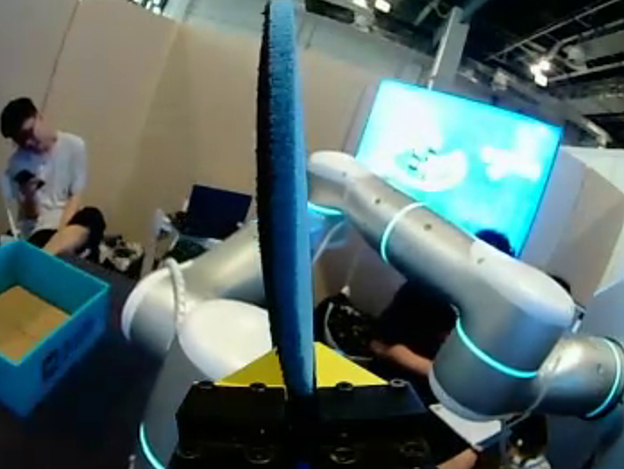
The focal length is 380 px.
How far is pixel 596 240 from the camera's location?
86.48 inches

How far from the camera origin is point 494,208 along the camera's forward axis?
1625 mm

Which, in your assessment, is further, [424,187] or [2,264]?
[424,187]

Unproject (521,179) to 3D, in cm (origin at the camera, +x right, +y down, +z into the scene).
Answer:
(96.1, -23.1, 153.4)

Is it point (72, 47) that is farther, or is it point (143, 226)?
point (143, 226)

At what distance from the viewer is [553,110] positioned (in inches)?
255.27

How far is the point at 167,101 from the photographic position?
2.526 metres

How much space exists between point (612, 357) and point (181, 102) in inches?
108.88

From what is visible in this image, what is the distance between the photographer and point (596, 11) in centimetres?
357.4

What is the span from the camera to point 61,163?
5.269 feet

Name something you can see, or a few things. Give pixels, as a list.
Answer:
- insole [285, 174]

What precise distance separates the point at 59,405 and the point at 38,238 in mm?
1358

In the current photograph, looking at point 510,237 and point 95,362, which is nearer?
point 95,362

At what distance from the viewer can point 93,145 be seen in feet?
7.623

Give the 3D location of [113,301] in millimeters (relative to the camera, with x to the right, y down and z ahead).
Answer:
(-564, 202, 967)

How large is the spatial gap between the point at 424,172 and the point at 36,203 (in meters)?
1.976

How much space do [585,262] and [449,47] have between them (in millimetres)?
4697

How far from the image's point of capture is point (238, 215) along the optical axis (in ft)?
6.401
